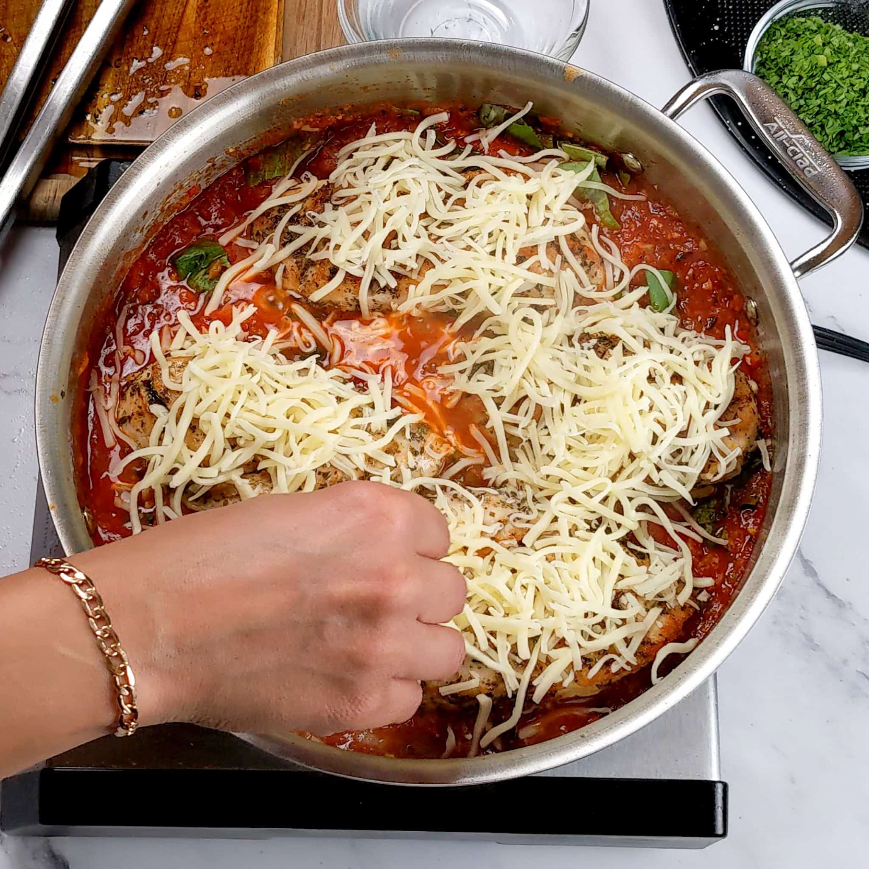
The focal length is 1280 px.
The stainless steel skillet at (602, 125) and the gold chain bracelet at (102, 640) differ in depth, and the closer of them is the gold chain bracelet.
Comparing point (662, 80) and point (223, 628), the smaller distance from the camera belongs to point (223, 628).
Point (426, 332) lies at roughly 57.9 centimeters from the camera.
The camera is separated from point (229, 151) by 58.3 centimeters.
